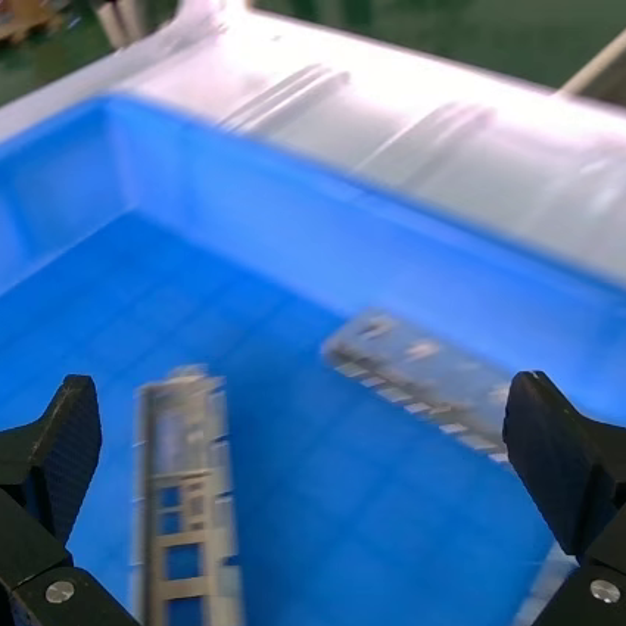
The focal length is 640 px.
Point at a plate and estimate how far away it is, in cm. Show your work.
Position in the image: (435, 376)
Edges: (409, 411), (447, 344)
Apparent size = √((447 - 409)² + (411 - 344)²) = 77 px
True size ≈ 3.5 cm
Distance from the camera = focal length × true size / apparent size = 640 × 3.5 / 77 = 29.1 cm
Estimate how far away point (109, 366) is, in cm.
30.7
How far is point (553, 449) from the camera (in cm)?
13.1
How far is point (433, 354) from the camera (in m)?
0.284
